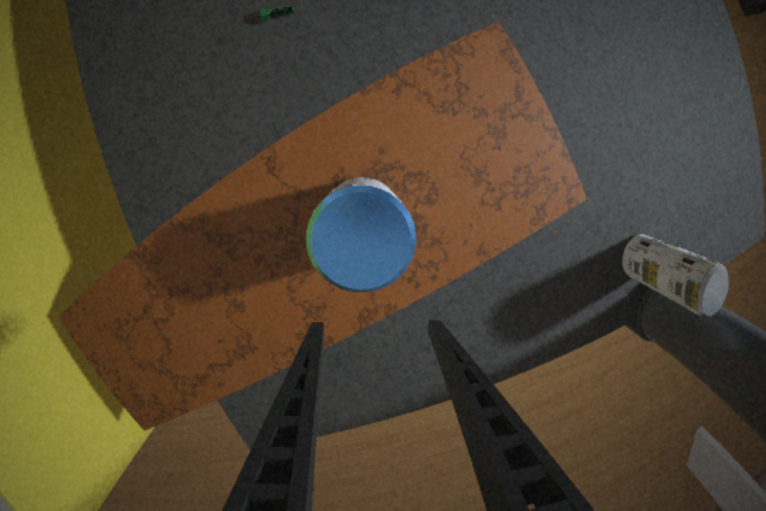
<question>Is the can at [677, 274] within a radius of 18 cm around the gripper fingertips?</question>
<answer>nope</answer>
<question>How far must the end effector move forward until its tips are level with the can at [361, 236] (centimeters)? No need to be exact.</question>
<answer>around 13 cm</answer>
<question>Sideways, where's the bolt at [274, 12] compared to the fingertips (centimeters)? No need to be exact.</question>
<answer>left by 8 cm</answer>
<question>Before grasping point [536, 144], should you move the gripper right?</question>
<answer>yep</answer>
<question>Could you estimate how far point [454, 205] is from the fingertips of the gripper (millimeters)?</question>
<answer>around 254 mm</answer>
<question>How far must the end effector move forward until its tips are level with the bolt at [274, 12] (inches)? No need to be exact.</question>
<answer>around 10 in</answer>
